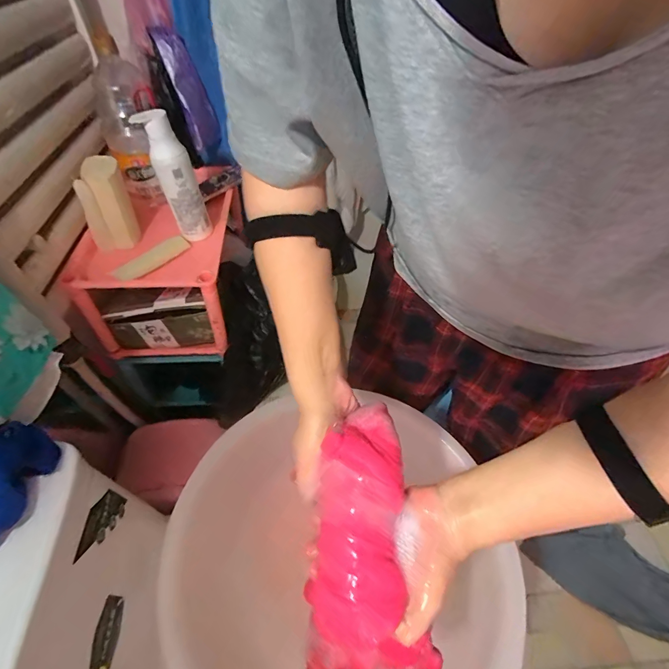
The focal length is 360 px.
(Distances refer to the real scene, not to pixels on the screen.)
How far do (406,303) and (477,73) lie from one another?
350 mm

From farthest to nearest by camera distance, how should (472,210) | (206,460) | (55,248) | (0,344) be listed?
1. (55,248)
2. (206,460)
3. (0,344)
4. (472,210)

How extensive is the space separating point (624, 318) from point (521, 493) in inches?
6.08

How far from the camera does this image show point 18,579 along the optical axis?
364mm

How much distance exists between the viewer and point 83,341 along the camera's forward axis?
2.164 feet

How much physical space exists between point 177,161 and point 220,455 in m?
0.50

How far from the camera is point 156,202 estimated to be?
2.669 feet

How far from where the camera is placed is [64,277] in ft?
2.01

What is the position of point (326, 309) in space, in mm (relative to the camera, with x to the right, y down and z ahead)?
(-8, -25, 357)

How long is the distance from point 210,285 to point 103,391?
1.056 feet

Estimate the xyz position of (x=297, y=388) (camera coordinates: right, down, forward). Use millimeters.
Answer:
(-35, 52, 343)

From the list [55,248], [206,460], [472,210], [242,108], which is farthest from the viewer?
[55,248]

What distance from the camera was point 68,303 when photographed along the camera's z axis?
2.022 feet

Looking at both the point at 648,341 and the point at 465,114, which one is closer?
the point at 465,114

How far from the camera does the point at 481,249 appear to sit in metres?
0.23

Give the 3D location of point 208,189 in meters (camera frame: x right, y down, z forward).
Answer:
(-0.292, -0.335, 0.820)

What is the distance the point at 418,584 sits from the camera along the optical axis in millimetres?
284

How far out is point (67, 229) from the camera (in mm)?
646

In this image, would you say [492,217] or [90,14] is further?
[90,14]

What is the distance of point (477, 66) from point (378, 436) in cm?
26.8

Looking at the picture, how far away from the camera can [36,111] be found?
59.7cm

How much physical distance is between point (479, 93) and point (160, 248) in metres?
0.68

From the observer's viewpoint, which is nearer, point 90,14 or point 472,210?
point 472,210
